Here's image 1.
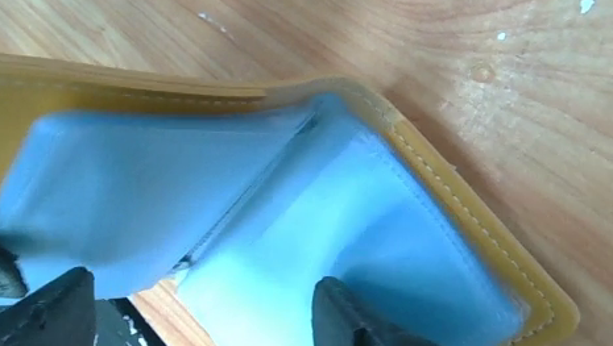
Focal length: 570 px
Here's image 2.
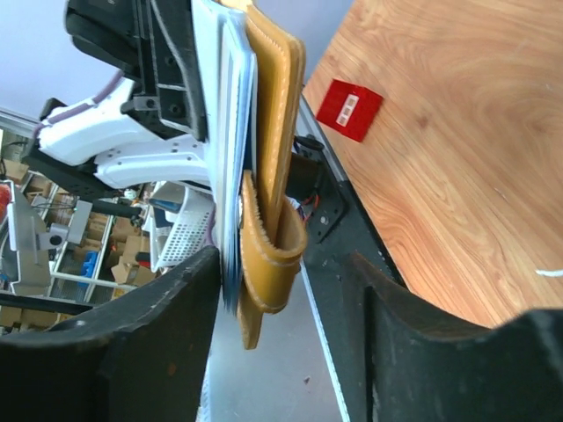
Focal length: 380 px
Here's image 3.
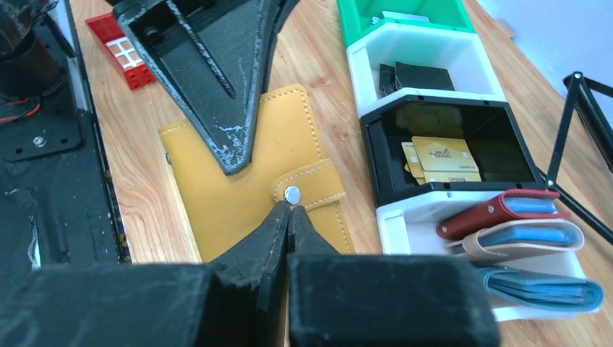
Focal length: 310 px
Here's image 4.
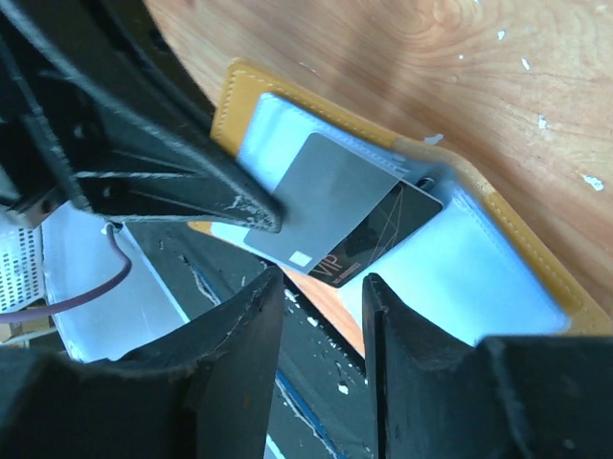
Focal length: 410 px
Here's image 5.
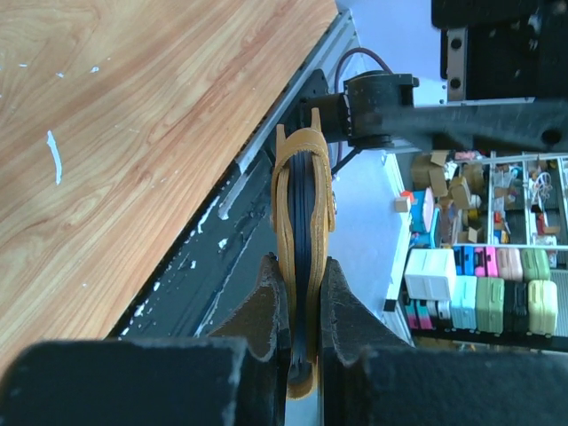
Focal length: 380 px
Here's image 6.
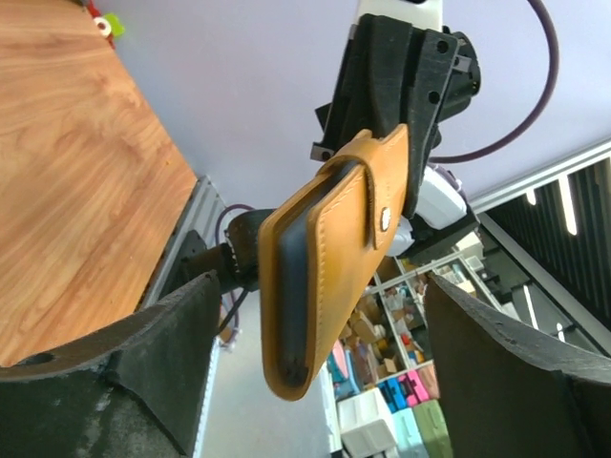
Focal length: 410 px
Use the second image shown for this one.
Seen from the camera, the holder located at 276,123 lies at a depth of 9 cm.
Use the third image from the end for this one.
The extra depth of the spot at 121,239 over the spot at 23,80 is 33 cm.
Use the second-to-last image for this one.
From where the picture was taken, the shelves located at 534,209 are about 429 cm away.
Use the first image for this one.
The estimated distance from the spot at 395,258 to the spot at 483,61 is 5 cm.
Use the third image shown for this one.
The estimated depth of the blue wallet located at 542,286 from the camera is 26 cm.
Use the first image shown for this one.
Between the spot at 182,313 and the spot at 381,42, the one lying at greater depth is the spot at 182,313.
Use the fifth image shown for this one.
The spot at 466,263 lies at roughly 408 cm from the camera.
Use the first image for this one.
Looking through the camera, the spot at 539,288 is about 13 cm away.
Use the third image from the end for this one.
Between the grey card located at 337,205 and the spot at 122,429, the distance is 11 cm.
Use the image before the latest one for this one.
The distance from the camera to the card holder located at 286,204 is 11 cm.
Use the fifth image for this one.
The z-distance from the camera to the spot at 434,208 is 412 cm.
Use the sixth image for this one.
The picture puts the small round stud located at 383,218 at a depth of 16 cm.
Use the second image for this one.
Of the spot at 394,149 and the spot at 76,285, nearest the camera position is the spot at 394,149.
